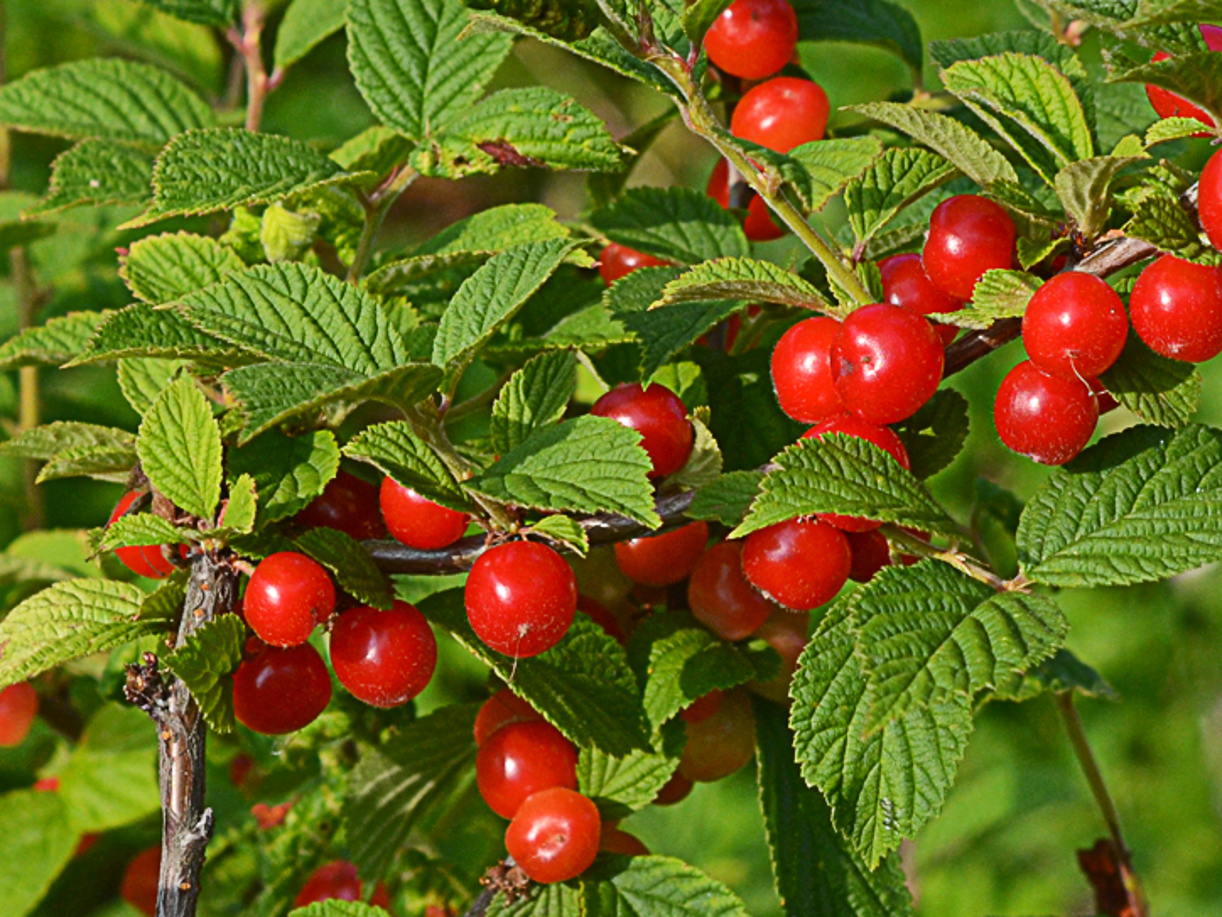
[request] Next: overall length of the green leaf at (905, 693).
[reply] ~0.030 m
[request] How about the green leaf at (905, 693), does it exceed 0.009 m across? Yes or no?
[reply] yes
[request] how far is the green leaf at (905, 693) from the serrated green leaf at (1148, 509) in real life
[reply] ~0.039 m
